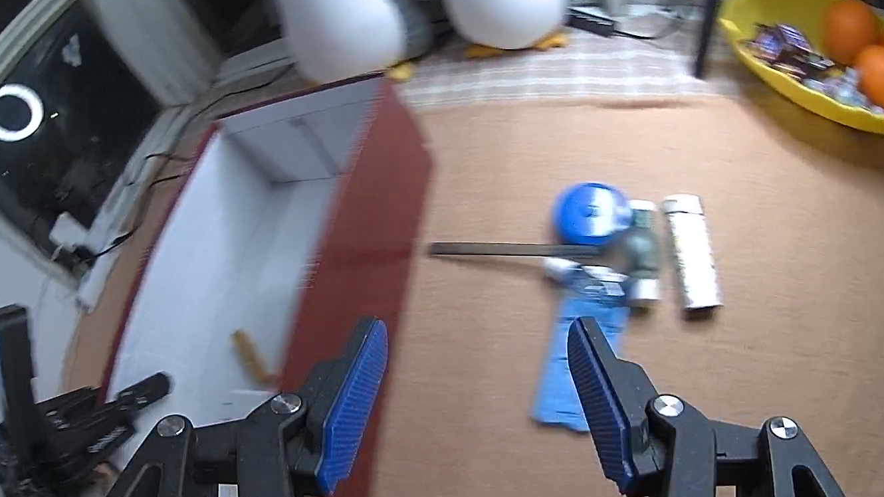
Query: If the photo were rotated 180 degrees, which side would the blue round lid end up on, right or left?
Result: Left
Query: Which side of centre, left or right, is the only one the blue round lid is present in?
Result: Right
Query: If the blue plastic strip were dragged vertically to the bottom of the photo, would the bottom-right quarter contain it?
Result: Yes
